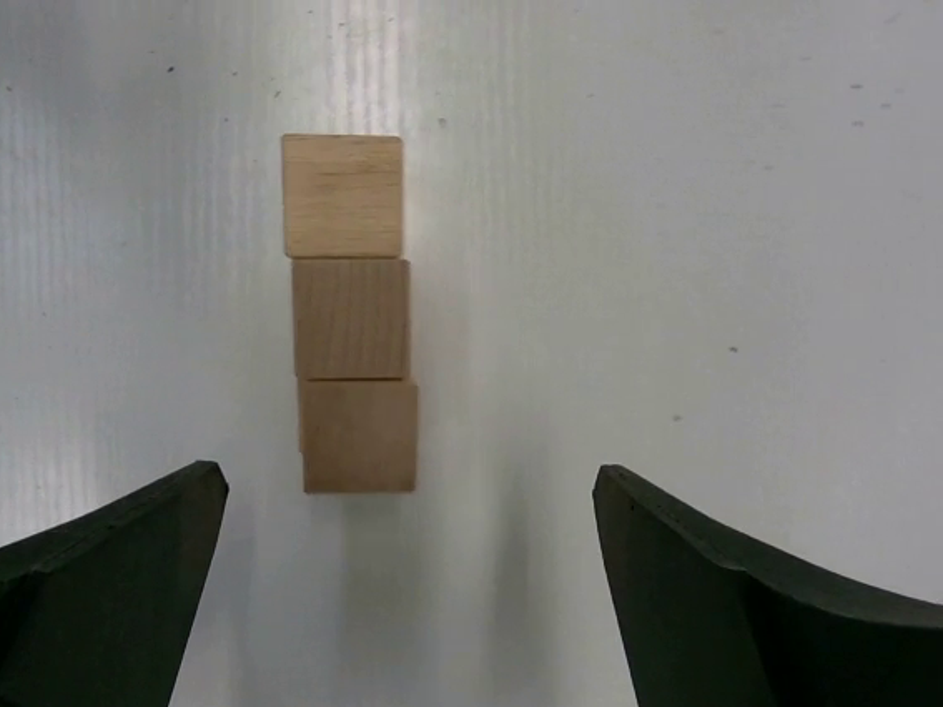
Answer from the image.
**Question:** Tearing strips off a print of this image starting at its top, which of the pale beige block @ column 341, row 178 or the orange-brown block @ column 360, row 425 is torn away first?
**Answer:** The pale beige block.

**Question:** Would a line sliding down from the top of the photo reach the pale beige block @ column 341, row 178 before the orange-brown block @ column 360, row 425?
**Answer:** Yes.

